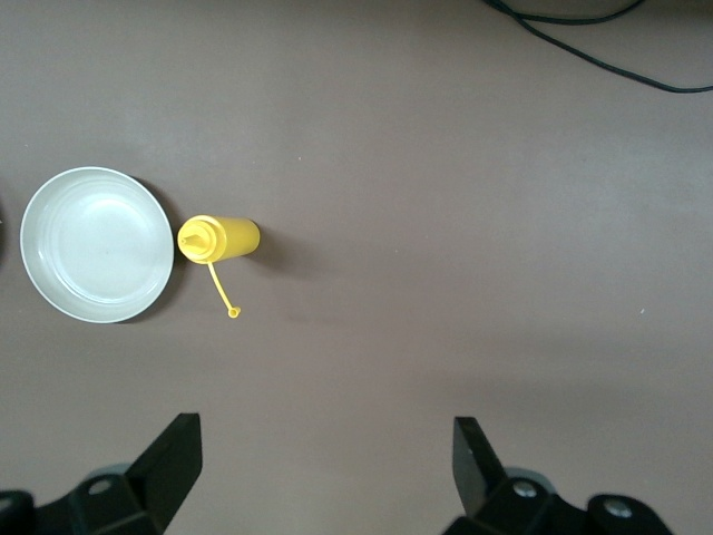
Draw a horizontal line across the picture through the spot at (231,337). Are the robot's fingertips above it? no
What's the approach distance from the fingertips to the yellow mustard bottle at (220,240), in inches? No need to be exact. roughly 11 in
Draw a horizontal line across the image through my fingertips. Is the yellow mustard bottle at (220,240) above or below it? above
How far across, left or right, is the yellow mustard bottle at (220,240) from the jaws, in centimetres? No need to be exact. left: 13 cm
